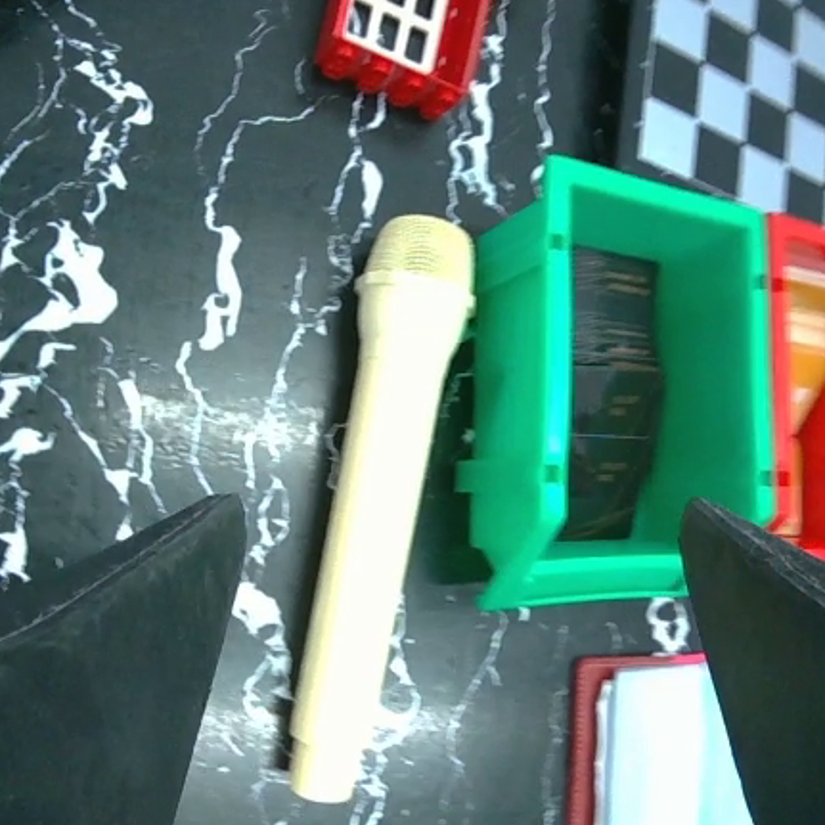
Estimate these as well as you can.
Give me the longest visible dimension of the green bin.
18.6 cm
I'm about to grab the green bin. How wide is it?
13.1 cm
